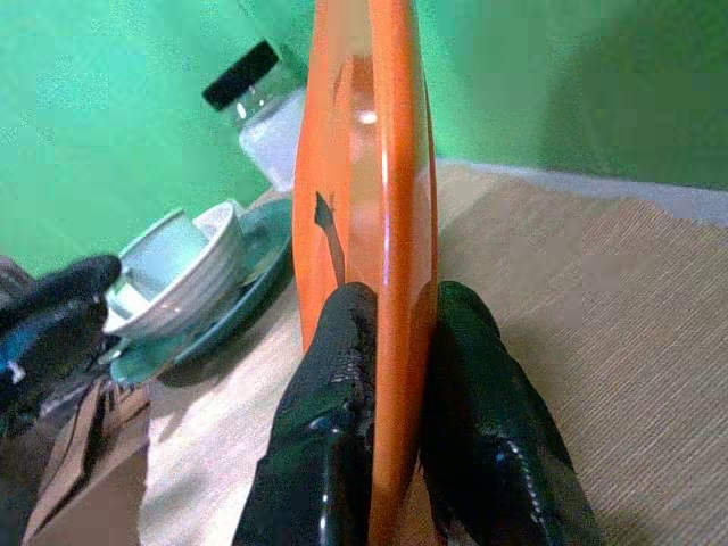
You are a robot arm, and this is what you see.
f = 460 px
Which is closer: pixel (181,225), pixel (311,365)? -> pixel (311,365)
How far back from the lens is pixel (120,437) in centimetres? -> 83.8cm
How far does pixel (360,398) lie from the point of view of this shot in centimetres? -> 6.2cm
